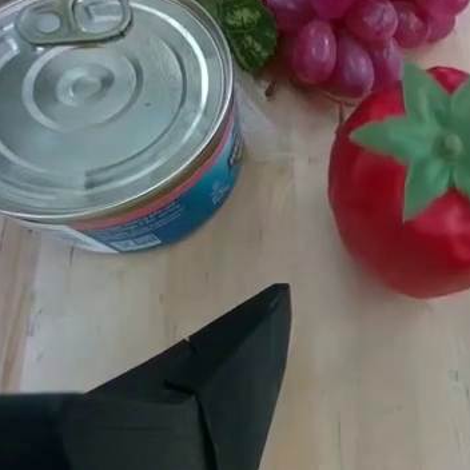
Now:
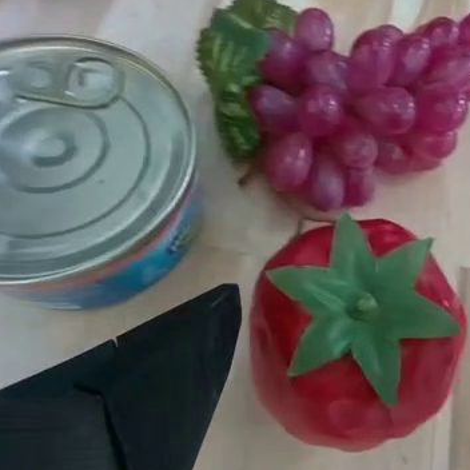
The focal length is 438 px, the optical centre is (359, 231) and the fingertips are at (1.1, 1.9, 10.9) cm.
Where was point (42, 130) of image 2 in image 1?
[71, 70]
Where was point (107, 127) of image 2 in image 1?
[133, 54]
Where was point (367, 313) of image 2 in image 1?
[455, 151]
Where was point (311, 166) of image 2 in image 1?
[337, 50]
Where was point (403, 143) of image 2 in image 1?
[418, 8]
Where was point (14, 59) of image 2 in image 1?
[18, 9]
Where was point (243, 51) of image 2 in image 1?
out of view
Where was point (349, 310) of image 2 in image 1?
[437, 151]
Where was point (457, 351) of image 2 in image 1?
out of view
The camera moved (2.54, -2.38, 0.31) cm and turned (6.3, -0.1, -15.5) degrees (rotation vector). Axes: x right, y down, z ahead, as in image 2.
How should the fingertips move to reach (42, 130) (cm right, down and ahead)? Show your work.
Same point in image 1: (71, 70)
Lens distortion: small
Without the rotation = (71, 70) rotated by (-6.3, 0.1, 15.5) degrees = (129, 55)
Parallax in x = 129 - 42 = 87 px
Pixels from centre = 129 - 359 = -230 px
Depth = (focal length * move right - pixels from centre * move ahead) / parallax = (438 * 2.54 - (-230) * 0.31) / 87 = (1112.52 - (-71.3)) / 87 = 1183.82 / 87 = 13.6 cm
Right of the camera ≈ -10.0 cm
Down from the camera ≈ -3.2 cm
Offset = (right, down, depth) - fingertips = (-10.0, -3.2, 13.6) - (1.1, 1.9, 10.9) = (-11.1, -5.1, 2.7) cm
Between the fingers? no
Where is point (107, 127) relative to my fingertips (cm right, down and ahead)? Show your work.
Same point in image 1: (133, 54)
Lens distortion: small
Without the rotation = (133, 54) rotated by (-6.3, 0.1, 15.5) degrees = (191, 57)
Parallax in x = 191 - 107 = 84 px
Pixels from centre = 191 - 359 = -168 px
Depth = (focal length * move right - pixels from centre * move ahead) / parallax = (438 * 2.54 - (-168) * 0.31) / 84 = (1112.52 - (-52.08)) / 84 = 1164.6 / 84 = 13.9 cm
Right of the camera = (x - centre x) * depth / focal length = (107 - 359) * 13.9 / 438 = -8.0 cm
Down from the camera = (y - centre y) * depth / focal length = (127 - 231) * 13.9 / 438 = -3.3 cm
Offset = (right, down, depth) - fingertips = (-8.0, -3.3, 13.9) - (1.1, 1.9, 10.9) = (-9.1, -5.2, 3.0) cm
Between the fingers? no
